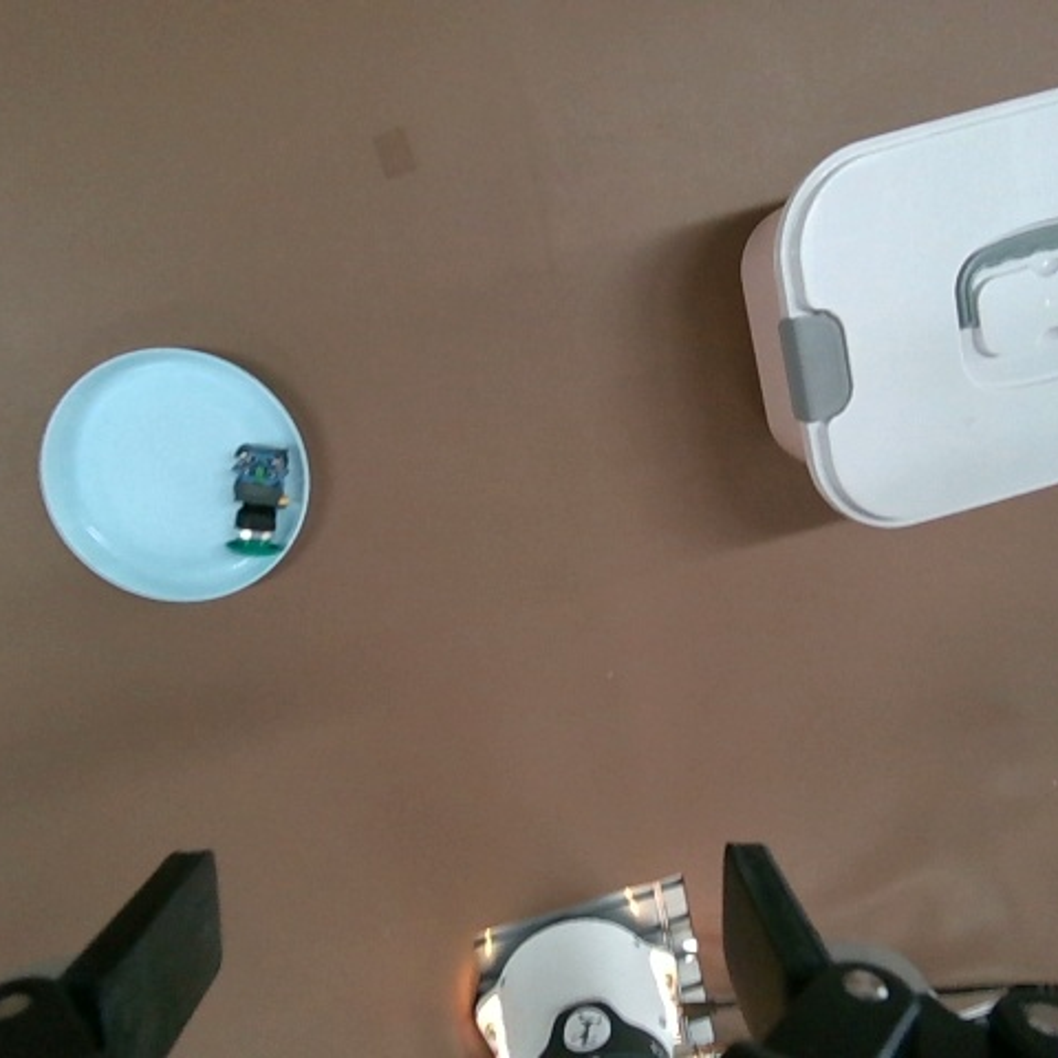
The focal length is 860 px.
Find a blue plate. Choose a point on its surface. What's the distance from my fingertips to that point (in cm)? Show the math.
Where the fingertips would meet: at (475, 862), depth ≈ 16.4 cm
Blue plate: at (142, 439), depth ≈ 61.8 cm
Forward = object depth - fingertip depth = 61.8 - 16.4 = 45.4 cm
Right of the fingertips ≈ -27.1 cm
Down from the fingertips ≈ -13.4 cm
Straight-line distance = √(forward² + right² + down²) = √(45.4² + (-27.1)² + (-13.4)²) = 54.5 cm
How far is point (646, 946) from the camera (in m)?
0.786
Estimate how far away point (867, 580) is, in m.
0.729
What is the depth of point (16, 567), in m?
0.631
